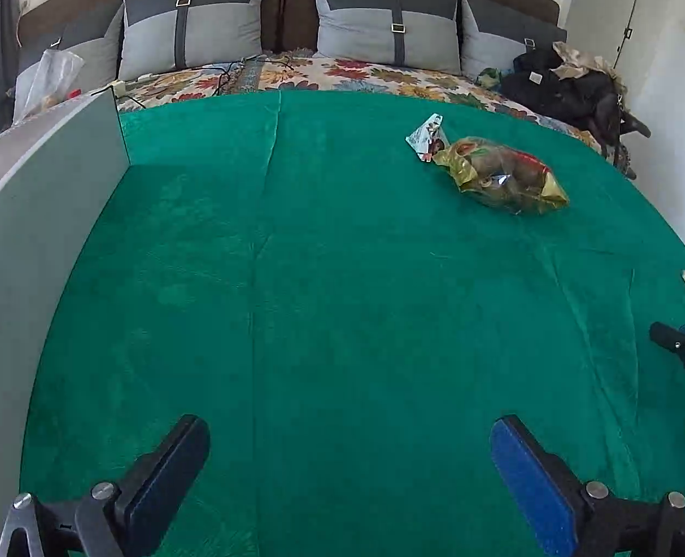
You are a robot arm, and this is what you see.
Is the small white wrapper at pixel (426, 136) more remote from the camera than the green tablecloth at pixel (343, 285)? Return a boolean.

True

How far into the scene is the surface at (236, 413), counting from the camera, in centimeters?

Around 15.4cm.

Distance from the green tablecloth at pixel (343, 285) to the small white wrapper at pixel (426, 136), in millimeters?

Around 217mm.

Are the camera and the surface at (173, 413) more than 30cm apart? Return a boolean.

False

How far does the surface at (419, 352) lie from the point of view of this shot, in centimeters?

Around 18.8cm.

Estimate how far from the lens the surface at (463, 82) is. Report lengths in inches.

Around 41.0in.

